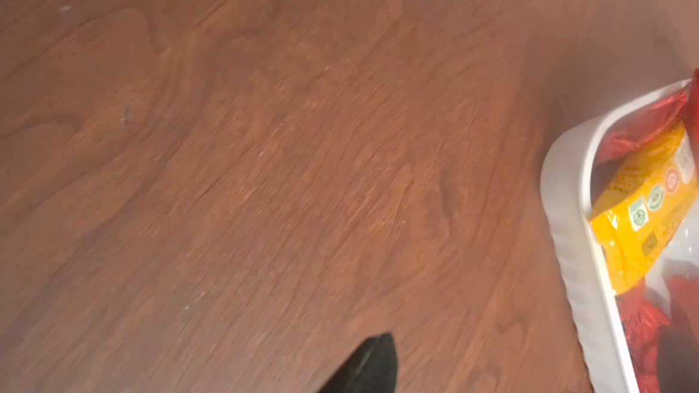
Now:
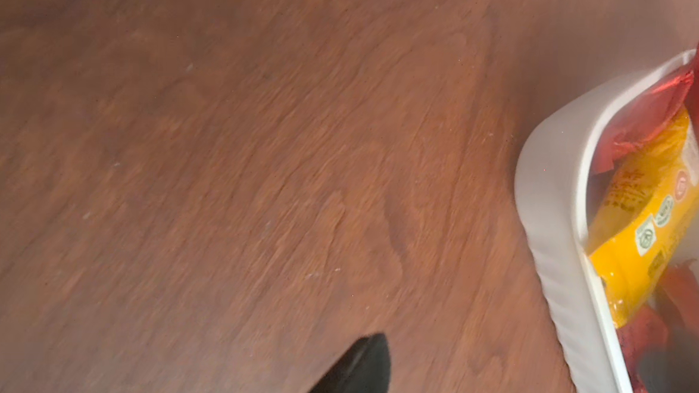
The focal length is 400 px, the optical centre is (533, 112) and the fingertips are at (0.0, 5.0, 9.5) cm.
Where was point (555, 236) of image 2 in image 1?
[568, 216]
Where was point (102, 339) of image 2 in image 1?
[258, 236]
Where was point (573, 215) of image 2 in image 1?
[580, 193]
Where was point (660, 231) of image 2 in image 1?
[652, 215]
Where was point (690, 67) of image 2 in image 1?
[685, 90]
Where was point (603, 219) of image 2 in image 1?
[604, 199]
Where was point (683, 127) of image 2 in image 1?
[678, 136]
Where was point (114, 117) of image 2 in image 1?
[282, 95]
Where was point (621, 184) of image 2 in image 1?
[621, 175]
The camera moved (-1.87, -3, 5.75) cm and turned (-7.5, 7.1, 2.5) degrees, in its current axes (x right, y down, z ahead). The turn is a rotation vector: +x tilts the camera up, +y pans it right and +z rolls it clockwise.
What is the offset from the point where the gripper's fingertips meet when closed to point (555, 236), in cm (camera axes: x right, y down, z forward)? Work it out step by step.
Same point in image 1: (568, 216)
Lens distortion: small
Without the rotation = (568, 216) rotated by (7.5, -7.1, -2.5) degrees = (521, 161)
Disparity in y = 161 - 236 = -75 px
Pixels from centre = 161 - 112 = 49 px
Depth = (focal length · move down - pixels from centre · move ahead) / disparity = (400 · (-3) - 49 · 5.75) / (-75) = (-1200 - 281.75) / (-75) = -1481.75 / (-75) = 19.8 cm
Right of the camera ≈ 1.1 cm
Down from the camera ≈ 5.7 cm
From the fingertips = (right, down, depth) - fingertips = (1.1, 5.7, 19.8) - (0.0, 5.0, 9.5) = (1.1, 0.7, 10.3) cm
Would the fingertips close on that exact spot? no
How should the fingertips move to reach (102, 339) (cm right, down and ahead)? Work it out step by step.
Same point in image 1: (258, 236)
Lens distortion: small
Without the rotation = (258, 236) rotated by (7.5, -7.1, -2.5) degrees = (195, 203)
Disparity in y = 203 - 339 = -136 px
Pixels from centre = 203 - 112 = 91 px
Depth = (focal length · move down - pixels from centre · move ahead) / disparity = (400 · (-3) - 91 · 5.75) / (-136) = (-1200 - 523.25) / (-136) = -1723.25 / (-136) = 12.7 cm
Right of the camera ≈ -13.8 cm
Down from the camera ≈ 6.8 cm
From the fingertips = (right, down, depth) - fingertips = (-13.8, 6.8, 12.7) - (0.0, 5.0, 9.5) = (-13.8, 1.8, 3.2) cm
Would the fingertips close on that exact spot? no
